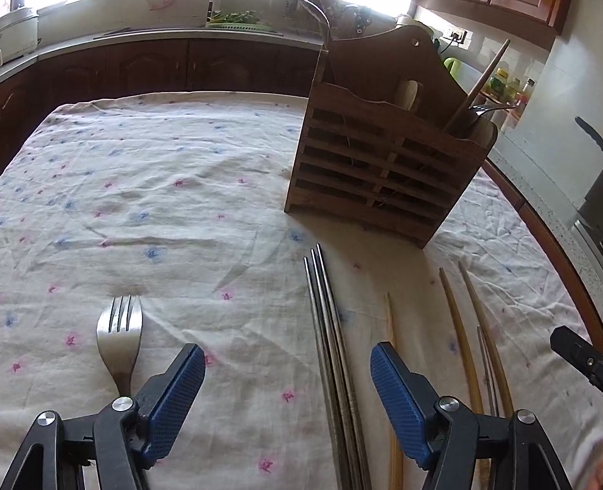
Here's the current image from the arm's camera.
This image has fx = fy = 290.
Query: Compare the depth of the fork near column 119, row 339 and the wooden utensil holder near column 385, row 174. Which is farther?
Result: The wooden utensil holder
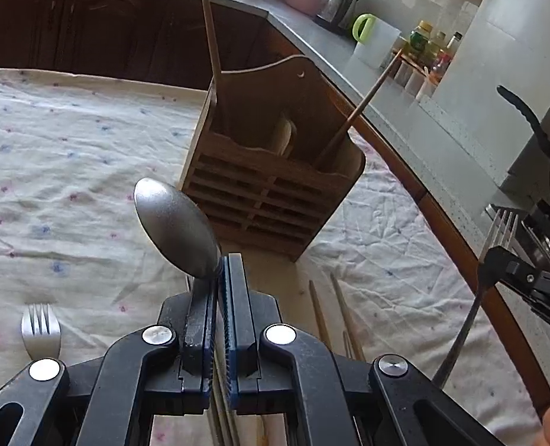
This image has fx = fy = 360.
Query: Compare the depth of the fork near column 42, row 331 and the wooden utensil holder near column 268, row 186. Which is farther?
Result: The wooden utensil holder
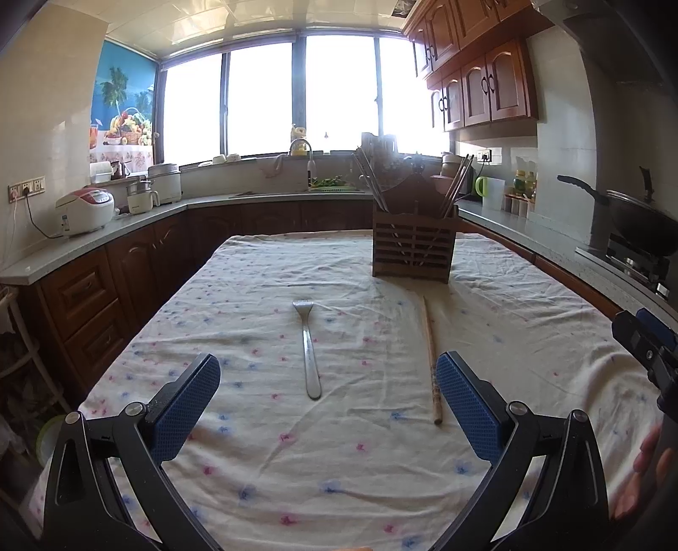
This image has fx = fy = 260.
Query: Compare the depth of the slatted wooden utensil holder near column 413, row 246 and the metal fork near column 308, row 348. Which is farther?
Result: The slatted wooden utensil holder
